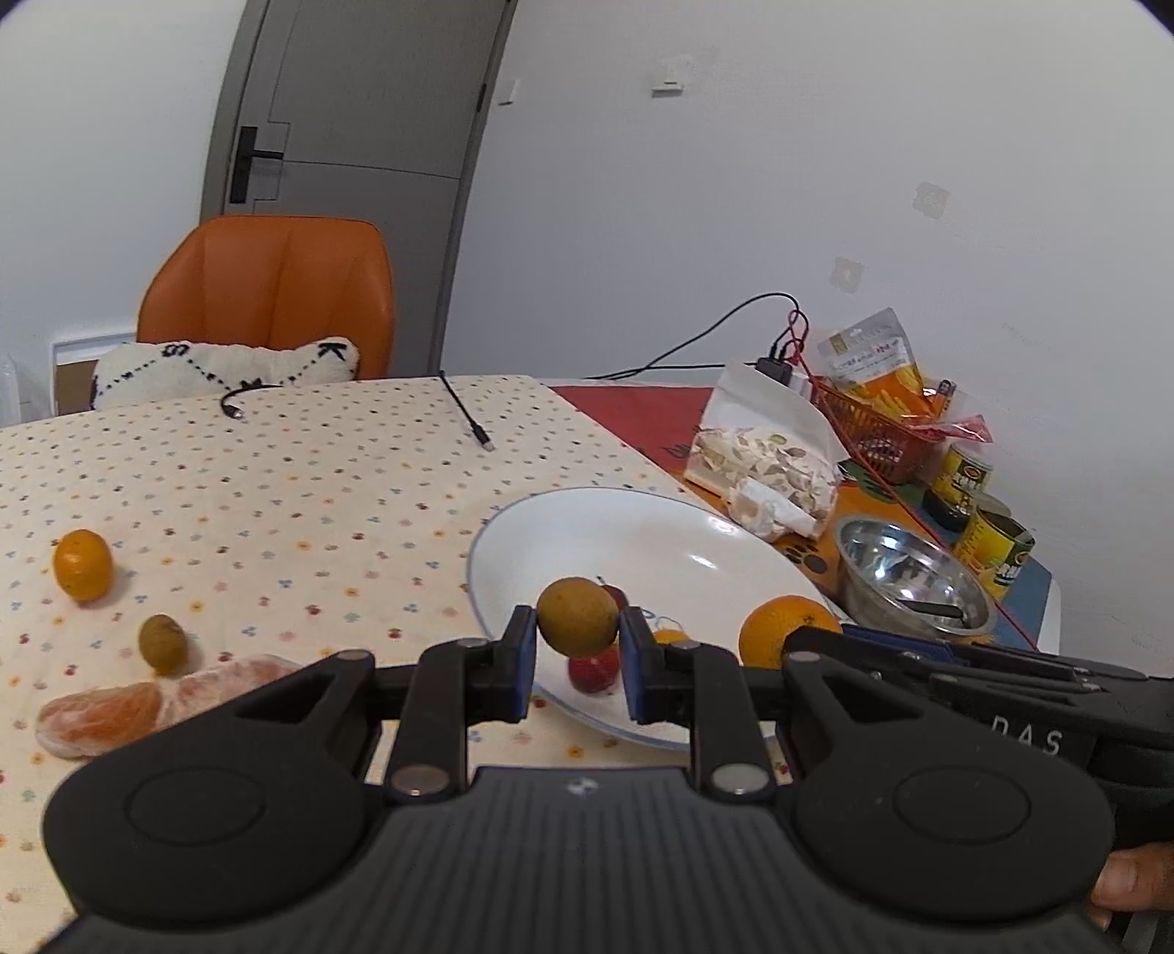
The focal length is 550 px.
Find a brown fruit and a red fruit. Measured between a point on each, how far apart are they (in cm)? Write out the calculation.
Brown fruit: pixel (577, 610), depth ≈ 13.9 cm
Red fruit: pixel (593, 674), depth ≈ 23.7 cm
Offset across the image ≈ 5.2 cm
Depth offset = 23.7 - 13.9 = 9.8 cm
Straight-line distance = √(offset across the image² + depth offset²) = √(5.2² + 9.8²) = 11.1 cm
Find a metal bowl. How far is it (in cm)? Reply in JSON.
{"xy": [890, 564], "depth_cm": 38.4}
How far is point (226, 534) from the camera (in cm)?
28.2
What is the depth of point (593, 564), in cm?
33.0
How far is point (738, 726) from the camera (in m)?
0.072
